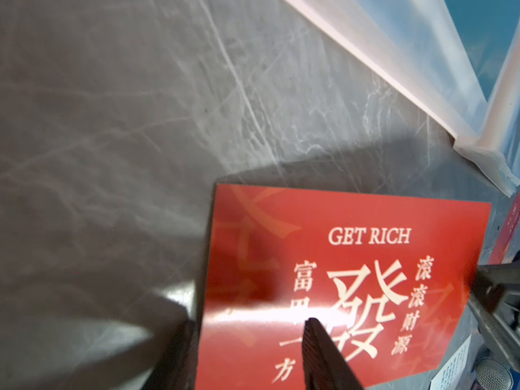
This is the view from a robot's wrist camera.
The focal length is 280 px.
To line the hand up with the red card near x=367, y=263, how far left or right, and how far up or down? Right: 4.8 cm; up: 0.3 cm.
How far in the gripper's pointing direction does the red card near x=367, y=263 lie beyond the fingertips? Approximately 2.8 cm.
